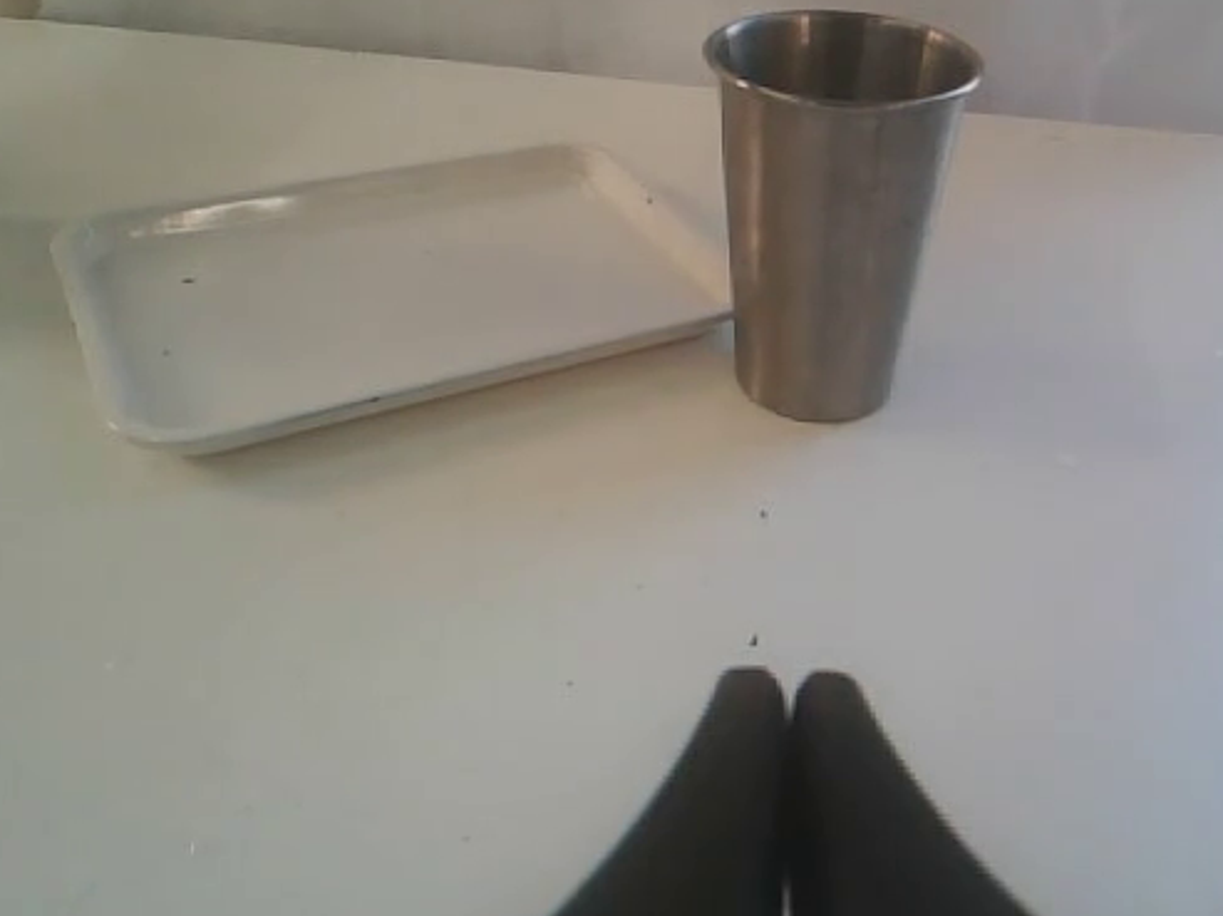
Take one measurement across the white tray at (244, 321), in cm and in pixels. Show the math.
Real size ≈ 24.9 cm
Edges: (82, 345), (712, 247)
Apparent size = √((712 − 82)² + (345 − 247)²) = 638 px
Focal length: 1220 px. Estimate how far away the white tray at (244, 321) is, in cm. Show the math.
Depth = focal length × real size ÷ apparent size = 1220 × 24.9 ÷ 638 = 47.6 cm
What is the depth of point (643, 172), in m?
0.639
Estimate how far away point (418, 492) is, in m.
0.412
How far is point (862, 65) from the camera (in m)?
0.424
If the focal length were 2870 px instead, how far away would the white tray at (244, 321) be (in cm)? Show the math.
Depth = focal length × real size ÷ apparent size = 2870 × 24.9 ÷ 638 = 112.0 cm
